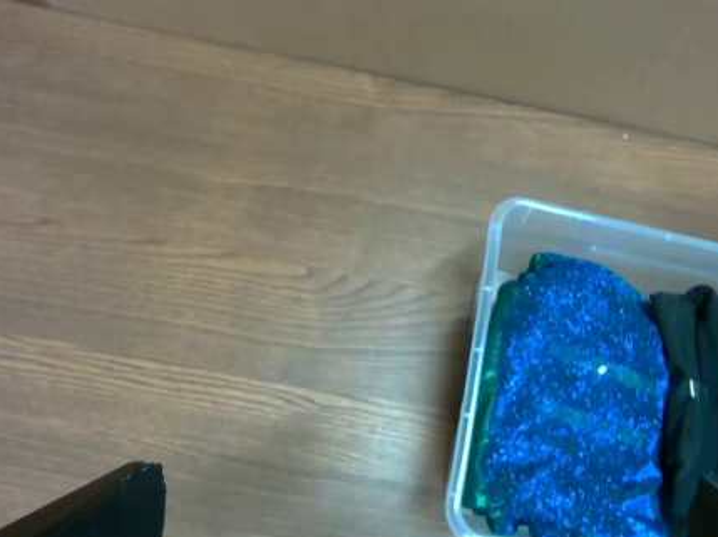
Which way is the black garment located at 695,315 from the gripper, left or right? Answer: Right, judging by the image.
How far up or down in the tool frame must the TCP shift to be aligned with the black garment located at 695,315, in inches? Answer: You'd move 5.5 in down.
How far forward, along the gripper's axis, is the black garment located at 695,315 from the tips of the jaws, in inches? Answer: Still 13.4 in.
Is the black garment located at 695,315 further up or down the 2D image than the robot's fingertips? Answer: The black garment located at 695,315 is further up in the 2D image.
